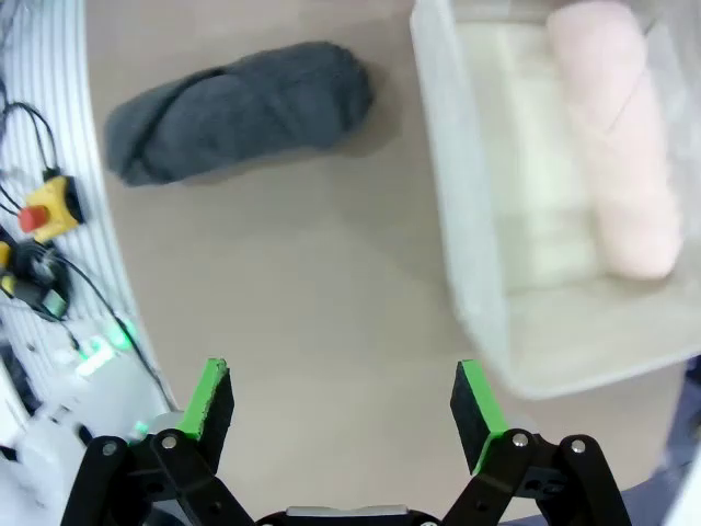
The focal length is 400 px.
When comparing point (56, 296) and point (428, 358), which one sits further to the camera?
point (56, 296)

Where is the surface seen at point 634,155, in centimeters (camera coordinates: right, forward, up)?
(21.2, 23.7, 8.7)

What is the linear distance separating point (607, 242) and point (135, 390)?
0.655 metres

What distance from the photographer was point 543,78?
10.69 inches

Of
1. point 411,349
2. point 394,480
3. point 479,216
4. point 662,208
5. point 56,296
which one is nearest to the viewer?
point 479,216

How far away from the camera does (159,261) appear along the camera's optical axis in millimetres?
353

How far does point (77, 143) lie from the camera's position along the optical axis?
0.474m

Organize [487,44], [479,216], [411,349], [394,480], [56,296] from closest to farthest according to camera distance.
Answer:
[479,216] < [487,44] < [411,349] < [394,480] < [56,296]

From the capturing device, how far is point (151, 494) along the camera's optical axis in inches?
3.35

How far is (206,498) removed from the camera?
0.073 metres

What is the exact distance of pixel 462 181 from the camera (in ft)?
0.735

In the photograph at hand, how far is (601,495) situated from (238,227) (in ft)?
1.061

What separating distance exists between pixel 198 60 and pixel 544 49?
0.292 meters

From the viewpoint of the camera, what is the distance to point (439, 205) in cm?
31.4

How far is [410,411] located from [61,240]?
1.890 feet

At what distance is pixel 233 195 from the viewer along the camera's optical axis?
32.8cm

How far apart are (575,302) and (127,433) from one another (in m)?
0.608

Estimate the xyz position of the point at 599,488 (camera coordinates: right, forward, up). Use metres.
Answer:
(0.059, 0.071, -0.051)

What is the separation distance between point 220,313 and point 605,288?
34.6 cm

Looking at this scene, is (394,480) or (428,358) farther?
(394,480)

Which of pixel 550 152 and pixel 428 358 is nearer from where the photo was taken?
pixel 550 152

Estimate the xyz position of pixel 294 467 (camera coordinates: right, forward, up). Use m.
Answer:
(-0.066, 0.410, -0.222)

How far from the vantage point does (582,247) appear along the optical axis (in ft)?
1.012
